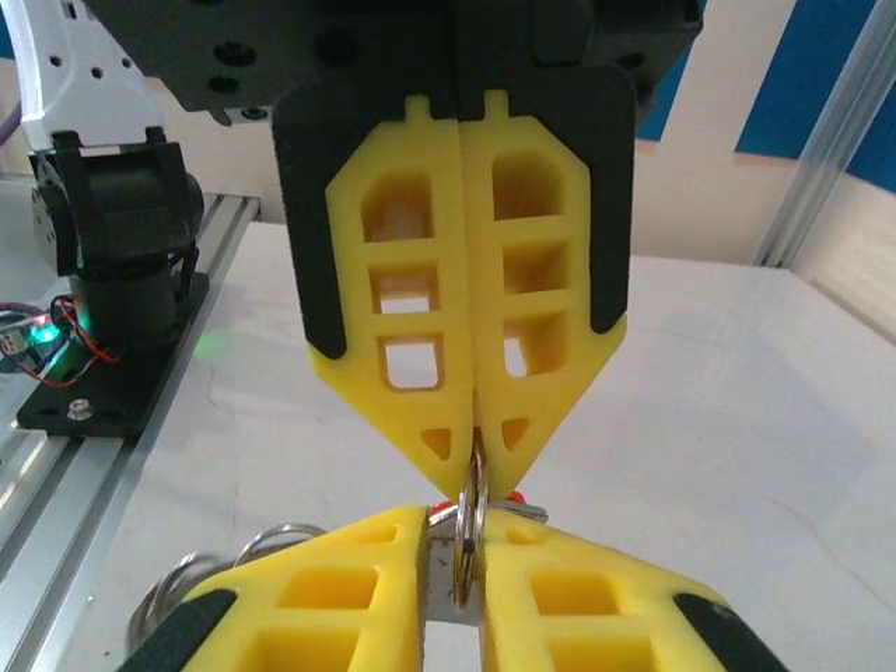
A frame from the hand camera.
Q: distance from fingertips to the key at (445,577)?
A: Estimated at 0.9 centimetres.
